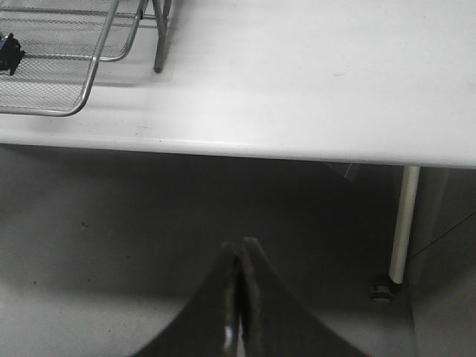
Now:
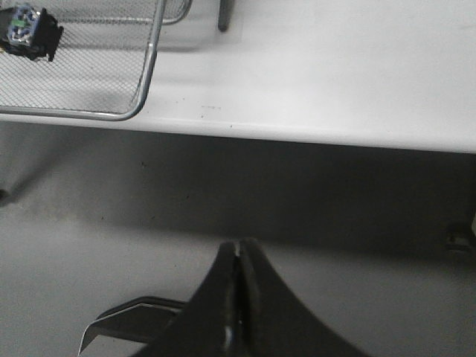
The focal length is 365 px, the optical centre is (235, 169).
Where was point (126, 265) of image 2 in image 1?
[55, 332]
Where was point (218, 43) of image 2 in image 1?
[153, 81]
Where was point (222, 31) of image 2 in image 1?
[156, 72]
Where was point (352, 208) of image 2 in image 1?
[287, 263]
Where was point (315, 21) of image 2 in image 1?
[230, 69]
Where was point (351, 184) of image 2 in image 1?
[285, 240]
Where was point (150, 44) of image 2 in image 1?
[94, 58]
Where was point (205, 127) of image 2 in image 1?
[139, 142]
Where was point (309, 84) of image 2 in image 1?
[225, 111]
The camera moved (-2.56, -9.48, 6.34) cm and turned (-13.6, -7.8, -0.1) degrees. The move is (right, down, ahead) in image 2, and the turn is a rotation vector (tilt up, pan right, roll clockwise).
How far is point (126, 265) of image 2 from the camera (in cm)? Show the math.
Match in image 1: (55, 332)
Lens distortion: small
Corrected for the turn = (55, 332) rotated by (13.6, 7.8, 0.1) degrees = (123, 230)
Parallax in y = 230 − 265 = -35 px
Pixels from centre = 230 − 169 = 61 px
Depth = (focal length × move down − pixels from centre × move ahead) / parallax = (365 × (-9.48) − 61 × 6.34) / (-35) = (-3460.2 − 386.74) / (-35) = -3846.94 / (-35) = 109.9 cm
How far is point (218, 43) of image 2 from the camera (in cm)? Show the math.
Match in image 1: (153, 81)
Lens distortion: small
Corrected for the turn = (153, 81) rotated by (13.6, 7.8, 0.1) degrees = (199, -15)
Parallax in y = -15 − 43 = -58 px
Pixels from centre = -15 − 169 = -184 px
Depth = (focal length × move down − pixels from centre × move ahead) / parallax = (365 × (-9.48) − (-184) × 6.34) / (-58) = (-3460.2 − (-1166.56)) / (-58) = -2293.64 / (-58) = 39.5 cm
